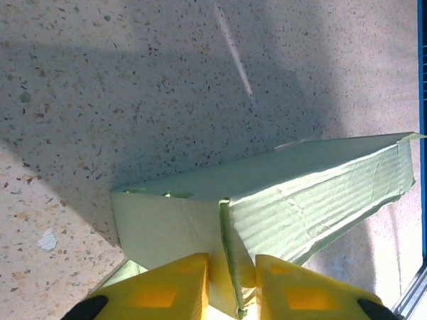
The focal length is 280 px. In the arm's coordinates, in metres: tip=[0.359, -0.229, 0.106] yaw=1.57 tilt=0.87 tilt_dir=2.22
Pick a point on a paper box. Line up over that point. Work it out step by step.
Paper box: at (306, 203)
Spot straight below the gripper: (230, 269)
Error right in the image ~ 0.034 m
Error up in the image ~ 0.021 m
Image right, in the arm's axes = (cos(yaw), sin(yaw)) = (cos(1.57), sin(1.57)) = (0.001, 1.000)
Image up, in the arm's axes = (-sin(yaw), cos(yaw)) = (-1.000, 0.001)
Move = error right * image right + error up * image up = 0.034 * (0.001, 1.000) + 0.021 * (-1.000, 0.001) = (-0.021, 0.034) m
Goal = tip + move = (0.359, -0.229) + (-0.021, 0.034) = (0.338, -0.195) m
Length of the move = sqrt((-0.021)**2 + 0.034**2) = 0.040 m
Lined up already (within 0.02 m)? 0.040 >= 0.02, so no
